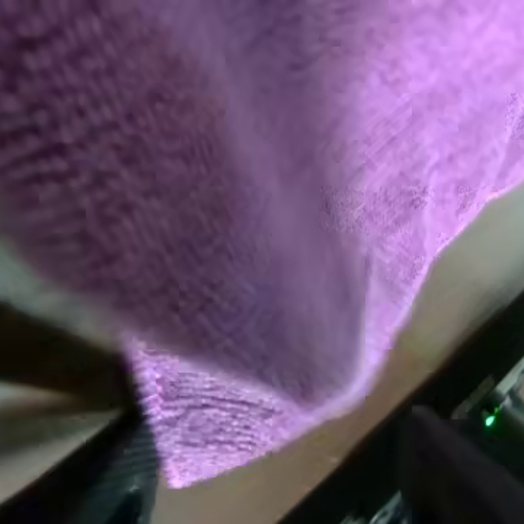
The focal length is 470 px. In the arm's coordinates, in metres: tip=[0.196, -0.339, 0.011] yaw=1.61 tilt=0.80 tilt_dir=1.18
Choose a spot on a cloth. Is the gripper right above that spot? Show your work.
Cloth: at (245, 162)
Going straight down, the gripper lands at: (241, 400)
Error right in the image ≈ 0.009 m
Error up in the image ≈ 0.052 m
Image right, in the arm's axes = (cos(yaw), sin(yaw)) = (cos(1.61), sin(1.61)) = (-0.039, 0.999)
Image up, in the arm's axes = (-sin(yaw), cos(yaw)) = (-0.999, -0.039)
Move = error right · image right + error up · image up = 0.009 · (-0.039, 0.999) + 0.052 · (-0.999, -0.039) = (-0.052, 0.007) m
Goal = tip + move = (0.196, -0.339) + (-0.052, 0.007) = (0.144, -0.332) m
Length of the move = √((-0.052)² + 0.007²) = 0.052 m
Lined up (within 0.02 m)? 0.052 ≥ 0.02, so no
